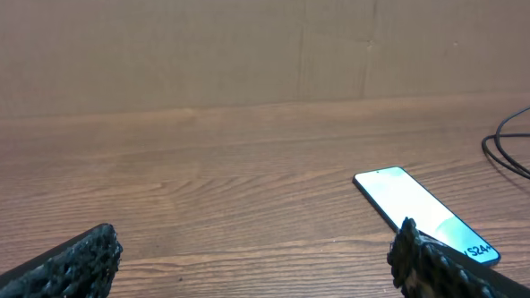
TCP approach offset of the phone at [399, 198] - 21.3 cm
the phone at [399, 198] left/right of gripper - Right
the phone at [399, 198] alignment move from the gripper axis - Right by 16.9 cm; down by 14.9 cm
